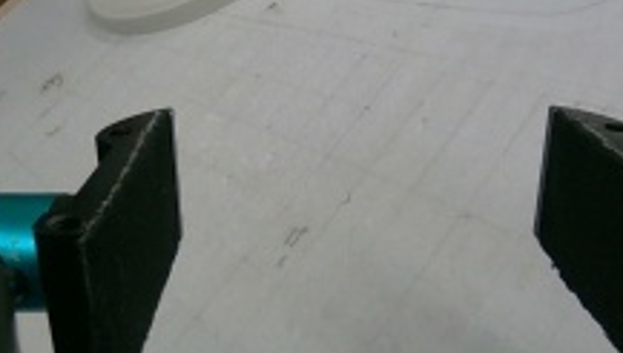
farther-by pixel (432,12) vs pixel (486,104): 4 centimeters.
camera-to-pixel (555,44) distance: 21 centimeters.
relative depth pixel (363,53) wrt pixel (529,253): 8 centimeters.
lens-to-pixel (242,58) distance: 29 centimeters.
